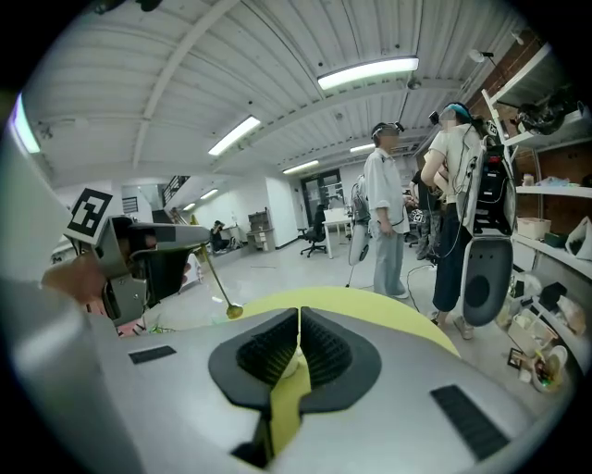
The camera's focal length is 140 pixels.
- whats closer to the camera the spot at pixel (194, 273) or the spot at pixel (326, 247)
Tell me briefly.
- The spot at pixel (194, 273) is nearer.
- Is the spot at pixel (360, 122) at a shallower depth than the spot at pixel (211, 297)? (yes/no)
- No.
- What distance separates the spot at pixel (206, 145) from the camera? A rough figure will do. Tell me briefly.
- I'd say 9 ft.
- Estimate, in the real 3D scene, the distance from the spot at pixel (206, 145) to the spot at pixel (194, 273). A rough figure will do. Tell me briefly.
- I'd say 10 ft.
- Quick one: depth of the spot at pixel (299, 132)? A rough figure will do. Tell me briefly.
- I'd say 10 ft.
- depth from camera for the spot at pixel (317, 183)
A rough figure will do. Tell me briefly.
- It's 18 ft away.
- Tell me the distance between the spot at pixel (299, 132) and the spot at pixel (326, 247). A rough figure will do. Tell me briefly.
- That's roughly 10 ft.
